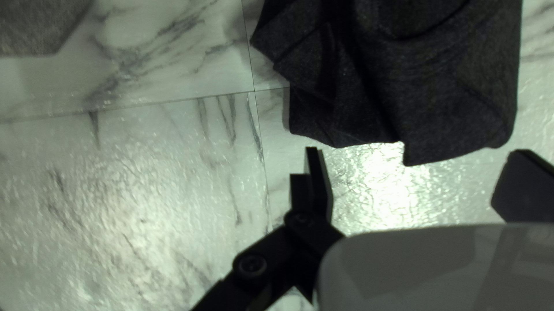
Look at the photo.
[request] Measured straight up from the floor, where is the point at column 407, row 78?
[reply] 0.081 m
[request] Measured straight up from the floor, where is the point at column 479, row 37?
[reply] 0.064 m
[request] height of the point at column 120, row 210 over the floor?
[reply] 0.000 m
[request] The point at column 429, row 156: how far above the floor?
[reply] 0.073 m
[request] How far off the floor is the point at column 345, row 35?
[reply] 0.069 m
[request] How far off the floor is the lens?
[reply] 0.266 m
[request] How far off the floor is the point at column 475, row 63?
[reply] 0.061 m
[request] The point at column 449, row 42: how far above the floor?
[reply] 0.072 m
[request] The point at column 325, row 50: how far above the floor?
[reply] 0.058 m
